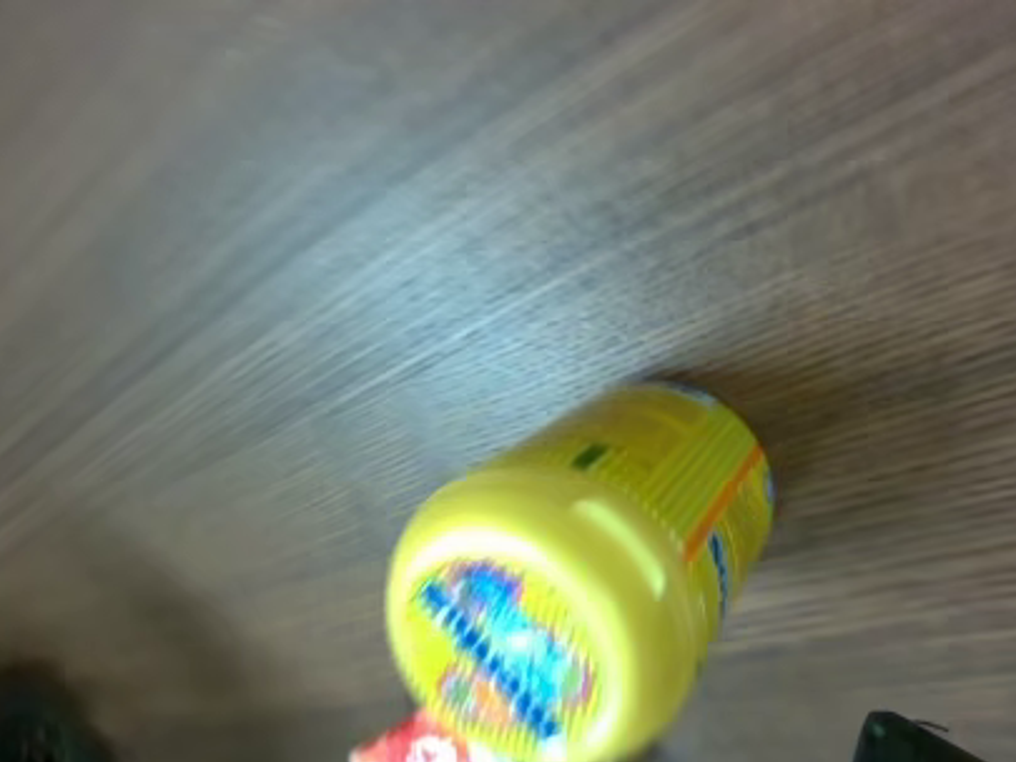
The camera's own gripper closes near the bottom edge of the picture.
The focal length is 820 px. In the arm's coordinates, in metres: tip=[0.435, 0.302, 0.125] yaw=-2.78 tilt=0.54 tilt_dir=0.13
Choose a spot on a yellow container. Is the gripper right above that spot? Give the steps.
Yellow container: at (575, 555)
Where the gripper would land: (582, 610)
Gap right in the picture ≈ -0.003 m
Gap up in the picture ≈ 0.007 m
Picture right, in the arm's axes = (cos(yaw), sin(yaw)) = (cos(-2.78), sin(-2.78)) = (-0.935, -0.354)
Picture up, in the arm's axes = (-sin(yaw), cos(yaw)) = (0.354, -0.935)
Move = gap right × picture right + gap up × picture up = -0.003 × (-0.935, -0.354) + 0.007 × (0.354, -0.935) = (0.005, -0.005) m
New position = tip + move = (0.435, 0.302) + (0.005, -0.005) = (0.440, 0.297) m
Length of the move = √(0.005² + (-0.005)²) = 0.007 m
Lined up (within 0.02 m)? 0.007 < 0.02, so yes
